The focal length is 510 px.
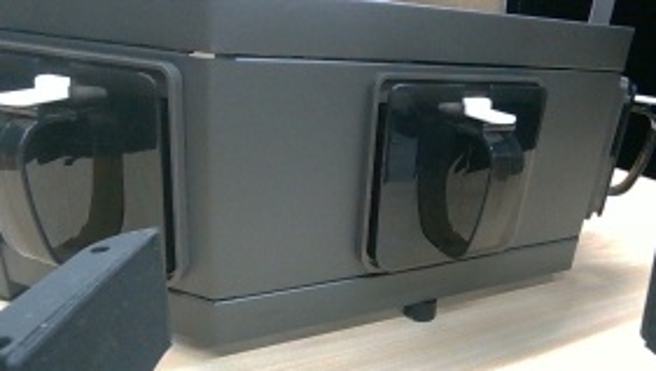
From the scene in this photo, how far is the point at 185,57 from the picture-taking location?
175 millimetres

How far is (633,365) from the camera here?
0.225m

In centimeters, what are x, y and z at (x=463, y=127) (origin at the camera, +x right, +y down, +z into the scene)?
(5.5, -2.4, 20.3)

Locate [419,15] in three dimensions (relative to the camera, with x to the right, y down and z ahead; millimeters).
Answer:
(36, -66, 197)

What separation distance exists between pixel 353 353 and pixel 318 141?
0.099 meters

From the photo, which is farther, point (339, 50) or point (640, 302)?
point (640, 302)

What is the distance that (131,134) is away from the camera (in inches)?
7.49

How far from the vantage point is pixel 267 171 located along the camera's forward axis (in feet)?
0.637

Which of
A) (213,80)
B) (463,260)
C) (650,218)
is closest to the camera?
(213,80)

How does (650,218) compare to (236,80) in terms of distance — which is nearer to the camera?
(236,80)

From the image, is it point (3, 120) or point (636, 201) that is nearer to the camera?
point (3, 120)

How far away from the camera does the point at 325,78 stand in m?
0.191

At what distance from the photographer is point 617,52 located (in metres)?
0.250

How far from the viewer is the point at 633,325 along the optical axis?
0.260 m

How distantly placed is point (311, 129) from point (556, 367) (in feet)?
0.506

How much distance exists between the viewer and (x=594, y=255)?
0.351 m

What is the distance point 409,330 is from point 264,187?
0.108m

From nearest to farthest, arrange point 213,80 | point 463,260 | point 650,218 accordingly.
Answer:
1. point 213,80
2. point 463,260
3. point 650,218

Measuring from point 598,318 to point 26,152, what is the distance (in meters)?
0.278

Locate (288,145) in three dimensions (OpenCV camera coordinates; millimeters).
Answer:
(-15, -15, 194)

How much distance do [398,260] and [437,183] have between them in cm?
4.1

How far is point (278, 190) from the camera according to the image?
0.199 meters

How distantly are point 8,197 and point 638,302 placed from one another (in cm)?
31.9
